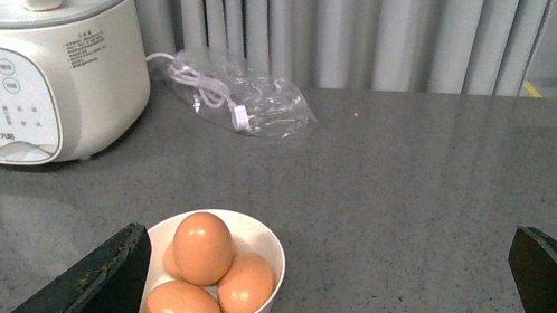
Q: would 7.7 inches of forward travel leave the gripper short of the white appliance seen at column 37, row 74
A: Yes.
Q: Along the approach axis only, how far from the fingertips to the neighbour egg seen at column 201, row 238? No need to be exact.
A: About 6 inches.
Q: Is the white appliance seen at column 37, row 74 on the left or right of the gripper as seen in the photo?
A: Left.
Q: For a straight-on approach to the neighbour egg seen at column 201, row 238, what lateral and vertical repositioning does the gripper need first? No need to be exact.
A: Left: 3 inches, then down: 6 inches.
